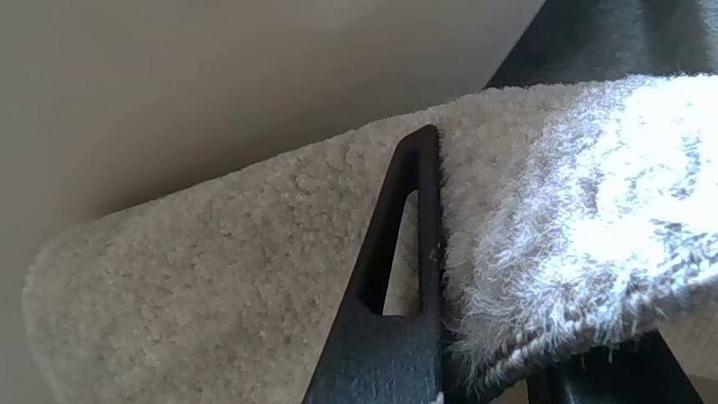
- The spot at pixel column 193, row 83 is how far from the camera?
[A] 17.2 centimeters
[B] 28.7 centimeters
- [A] 17.2 centimeters
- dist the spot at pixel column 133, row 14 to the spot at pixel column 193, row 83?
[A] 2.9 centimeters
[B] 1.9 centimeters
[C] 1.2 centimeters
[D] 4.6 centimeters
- [A] 2.9 centimeters
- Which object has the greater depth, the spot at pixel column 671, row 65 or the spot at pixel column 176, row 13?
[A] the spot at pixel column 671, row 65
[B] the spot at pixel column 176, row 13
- [A] the spot at pixel column 671, row 65
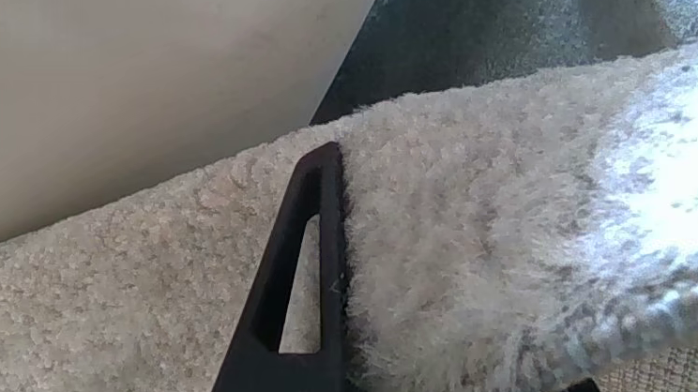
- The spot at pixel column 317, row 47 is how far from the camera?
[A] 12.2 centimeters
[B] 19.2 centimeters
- [B] 19.2 centimeters
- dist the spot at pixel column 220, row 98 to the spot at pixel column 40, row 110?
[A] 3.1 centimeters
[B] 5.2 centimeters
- [B] 5.2 centimeters
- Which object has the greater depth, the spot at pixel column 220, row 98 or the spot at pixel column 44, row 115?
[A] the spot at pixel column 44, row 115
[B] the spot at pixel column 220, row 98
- [B] the spot at pixel column 220, row 98
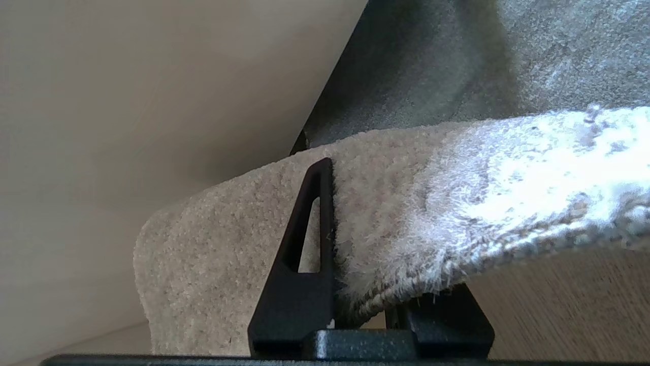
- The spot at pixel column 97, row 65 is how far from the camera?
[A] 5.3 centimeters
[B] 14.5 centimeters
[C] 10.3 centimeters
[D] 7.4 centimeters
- [B] 14.5 centimeters
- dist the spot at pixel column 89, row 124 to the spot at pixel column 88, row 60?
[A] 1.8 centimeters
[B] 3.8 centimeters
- [B] 3.8 centimeters
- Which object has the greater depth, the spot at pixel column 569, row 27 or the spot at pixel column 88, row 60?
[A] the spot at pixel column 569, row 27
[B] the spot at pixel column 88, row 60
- [A] the spot at pixel column 569, row 27
